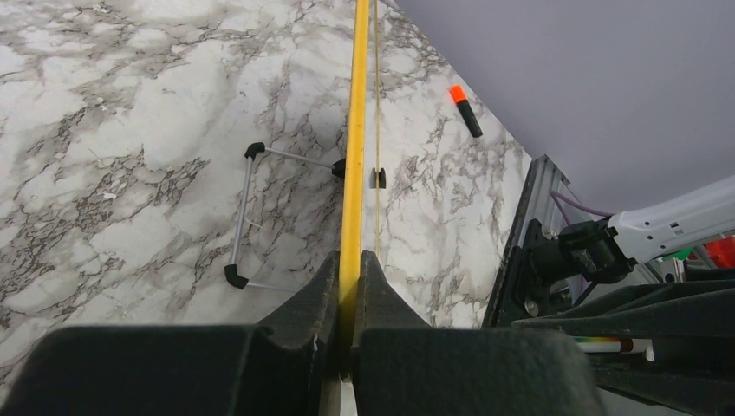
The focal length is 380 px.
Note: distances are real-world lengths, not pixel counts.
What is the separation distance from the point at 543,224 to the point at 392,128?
0.349m

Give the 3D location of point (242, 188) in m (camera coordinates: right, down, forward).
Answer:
(-0.130, -0.024, 0.377)

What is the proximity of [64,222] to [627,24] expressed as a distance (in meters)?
0.812

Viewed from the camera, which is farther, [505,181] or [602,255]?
[505,181]

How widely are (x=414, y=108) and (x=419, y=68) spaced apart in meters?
0.111

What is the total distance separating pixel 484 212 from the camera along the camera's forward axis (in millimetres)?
611

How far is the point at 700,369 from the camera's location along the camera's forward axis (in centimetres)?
16.0

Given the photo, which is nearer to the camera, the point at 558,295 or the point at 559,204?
the point at 558,295

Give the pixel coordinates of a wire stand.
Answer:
[245, 217]

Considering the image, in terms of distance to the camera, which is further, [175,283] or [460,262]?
[460,262]

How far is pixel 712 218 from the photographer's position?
16.67 inches

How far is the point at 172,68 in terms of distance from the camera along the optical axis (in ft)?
1.269

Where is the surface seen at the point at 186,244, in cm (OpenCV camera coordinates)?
(-16.0, 2.8, 32.4)

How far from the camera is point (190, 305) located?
30.7cm

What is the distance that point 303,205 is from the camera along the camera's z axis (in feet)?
1.349

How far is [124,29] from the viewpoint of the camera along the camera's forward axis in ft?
1.225

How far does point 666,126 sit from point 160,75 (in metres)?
0.819

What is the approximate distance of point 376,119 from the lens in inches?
21.61
